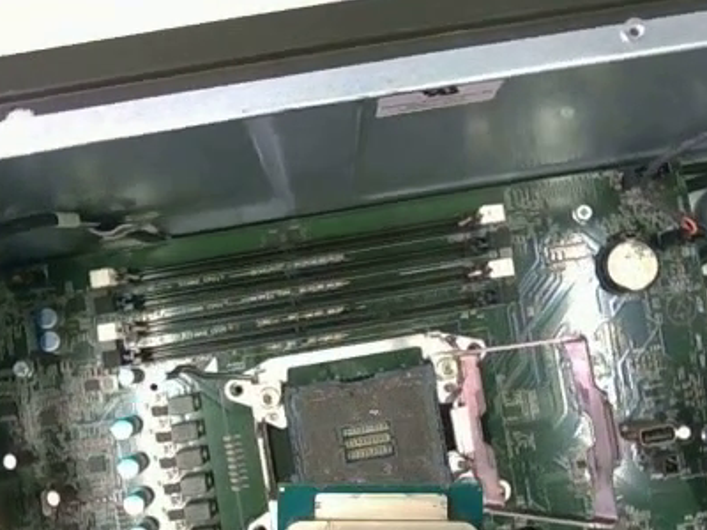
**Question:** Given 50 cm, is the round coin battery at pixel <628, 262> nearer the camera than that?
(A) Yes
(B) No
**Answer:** A

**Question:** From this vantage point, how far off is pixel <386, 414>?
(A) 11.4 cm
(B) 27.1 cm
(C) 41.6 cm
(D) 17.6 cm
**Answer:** B

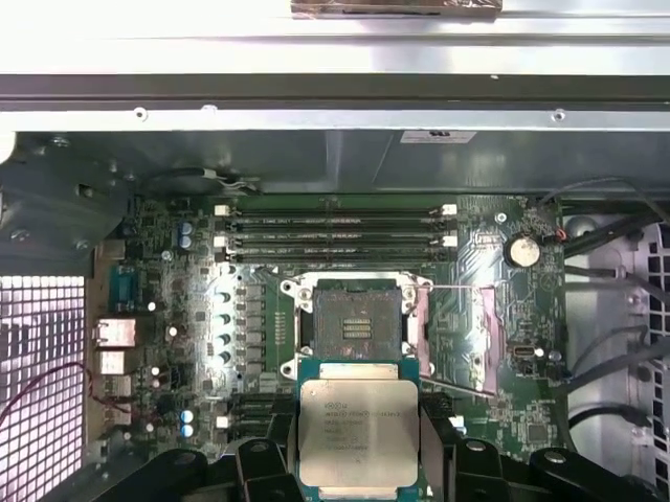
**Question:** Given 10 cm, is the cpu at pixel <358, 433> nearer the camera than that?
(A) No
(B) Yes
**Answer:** A

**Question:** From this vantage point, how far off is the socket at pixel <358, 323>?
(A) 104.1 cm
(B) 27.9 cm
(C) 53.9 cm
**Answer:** B

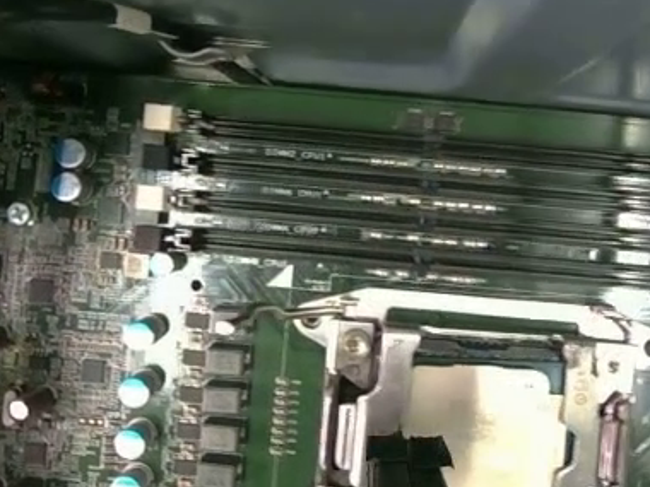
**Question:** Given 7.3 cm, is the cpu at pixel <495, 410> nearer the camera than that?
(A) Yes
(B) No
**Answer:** B

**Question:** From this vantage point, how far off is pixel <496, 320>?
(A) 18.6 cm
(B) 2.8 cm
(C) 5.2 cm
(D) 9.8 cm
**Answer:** A

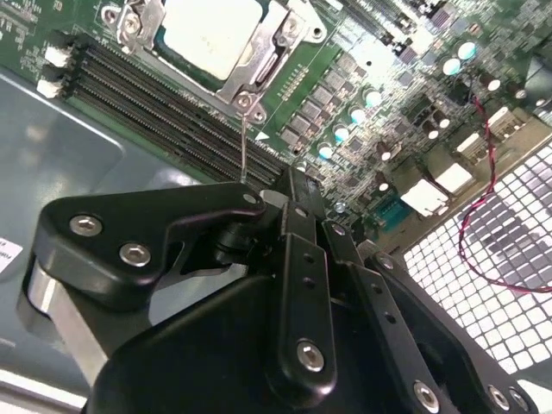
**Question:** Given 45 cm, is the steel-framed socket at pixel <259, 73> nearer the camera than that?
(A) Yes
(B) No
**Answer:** A

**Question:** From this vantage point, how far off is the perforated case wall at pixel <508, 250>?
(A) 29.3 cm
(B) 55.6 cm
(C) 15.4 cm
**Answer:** C

